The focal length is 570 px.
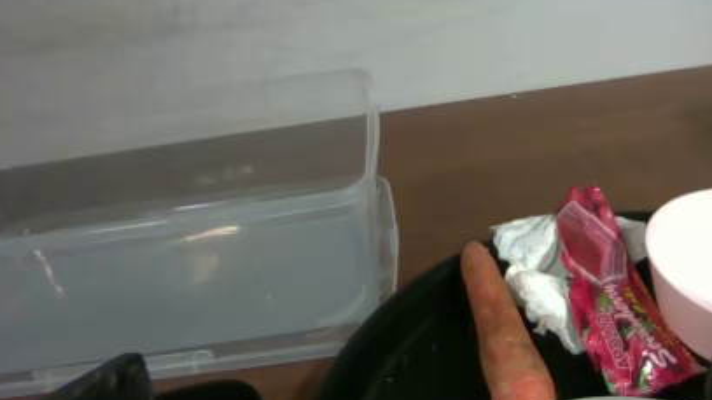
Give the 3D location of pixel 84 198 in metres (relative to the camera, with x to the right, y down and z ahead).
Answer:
(-0.230, -0.002, 0.521)

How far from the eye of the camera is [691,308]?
25.2cm

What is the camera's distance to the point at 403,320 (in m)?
0.333

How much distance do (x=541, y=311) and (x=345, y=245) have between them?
111 millimetres

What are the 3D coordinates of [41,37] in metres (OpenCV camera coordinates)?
(-0.303, -0.159, 0.589)

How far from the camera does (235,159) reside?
0.496 m

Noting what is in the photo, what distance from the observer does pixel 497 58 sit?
1.969 feet

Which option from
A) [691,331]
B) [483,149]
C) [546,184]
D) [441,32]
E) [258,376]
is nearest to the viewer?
[691,331]

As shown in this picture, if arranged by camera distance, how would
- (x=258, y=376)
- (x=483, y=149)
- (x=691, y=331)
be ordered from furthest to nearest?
(x=483, y=149) → (x=258, y=376) → (x=691, y=331)

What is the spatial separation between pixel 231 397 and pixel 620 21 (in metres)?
0.539

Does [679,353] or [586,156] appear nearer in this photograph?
[679,353]

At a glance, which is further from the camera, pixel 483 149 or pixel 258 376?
pixel 483 149

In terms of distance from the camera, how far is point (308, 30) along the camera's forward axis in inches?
23.05

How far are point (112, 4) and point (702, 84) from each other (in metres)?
0.608

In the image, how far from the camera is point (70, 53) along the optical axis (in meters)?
0.597

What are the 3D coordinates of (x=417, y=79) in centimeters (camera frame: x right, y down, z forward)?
(6.8, -13.1, 61.2)

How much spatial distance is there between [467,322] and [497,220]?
0.370 feet

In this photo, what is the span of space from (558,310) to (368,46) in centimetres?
38.0

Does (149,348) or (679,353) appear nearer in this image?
(679,353)

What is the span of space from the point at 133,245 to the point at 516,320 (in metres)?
0.196

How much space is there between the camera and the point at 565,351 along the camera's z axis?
30.0cm

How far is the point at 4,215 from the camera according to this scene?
51.5cm

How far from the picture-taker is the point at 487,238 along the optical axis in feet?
1.328
